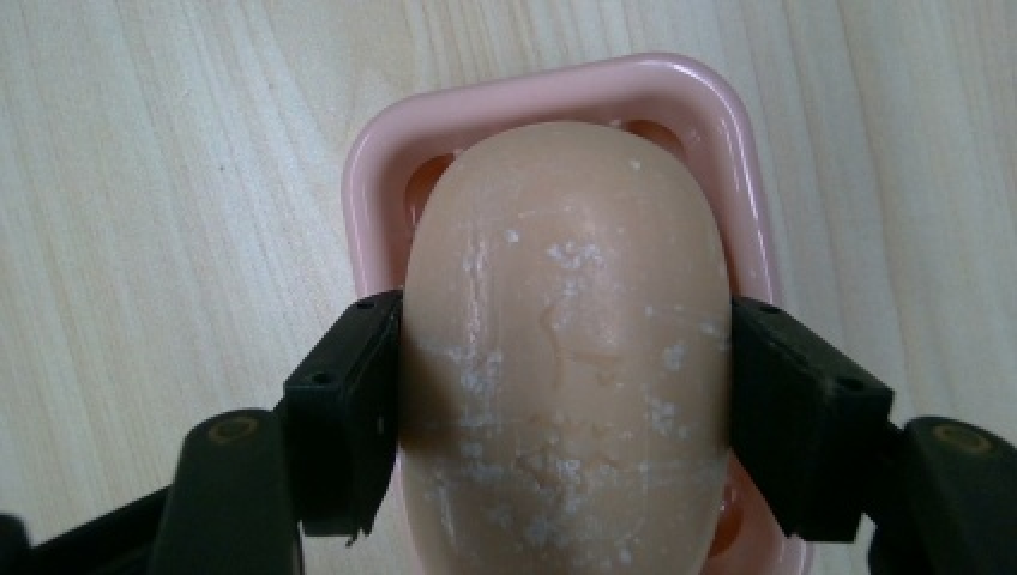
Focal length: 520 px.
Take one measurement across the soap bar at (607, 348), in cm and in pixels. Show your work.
Physical size ≈ 5.1 cm
Edges: (401, 348), (727, 348)
Size in the image = 727 - 401 = 326 px
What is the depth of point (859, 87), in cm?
13.5
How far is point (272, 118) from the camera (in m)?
0.140
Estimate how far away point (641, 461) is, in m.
0.074
